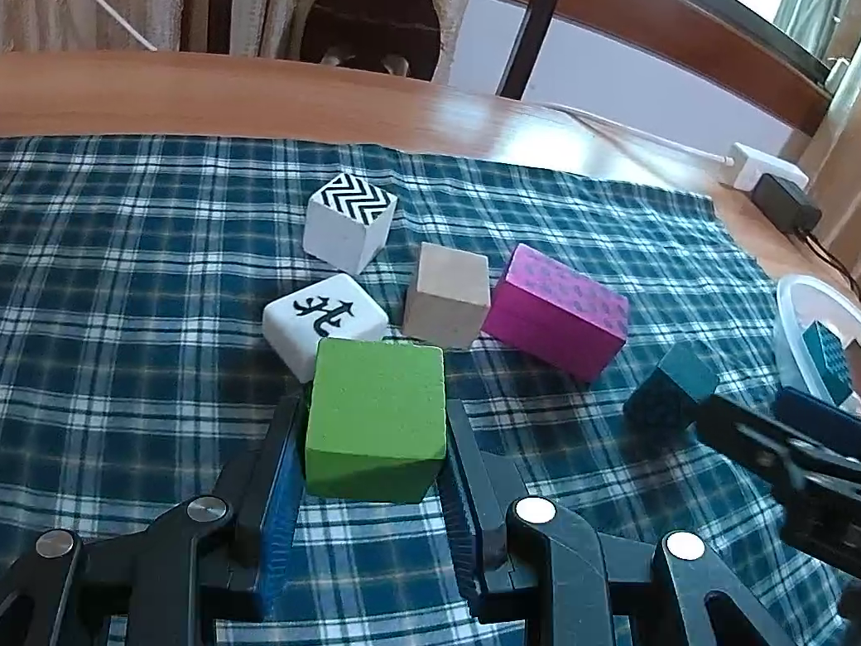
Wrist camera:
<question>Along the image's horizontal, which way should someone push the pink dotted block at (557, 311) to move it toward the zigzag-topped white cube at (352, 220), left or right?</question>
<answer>left</answer>
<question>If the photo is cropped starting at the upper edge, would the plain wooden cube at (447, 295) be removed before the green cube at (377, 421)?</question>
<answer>yes</answer>
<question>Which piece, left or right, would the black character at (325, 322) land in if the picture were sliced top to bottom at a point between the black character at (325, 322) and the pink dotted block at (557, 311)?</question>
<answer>left</answer>
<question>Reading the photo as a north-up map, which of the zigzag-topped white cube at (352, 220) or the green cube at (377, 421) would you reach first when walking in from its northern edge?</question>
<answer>the zigzag-topped white cube</answer>
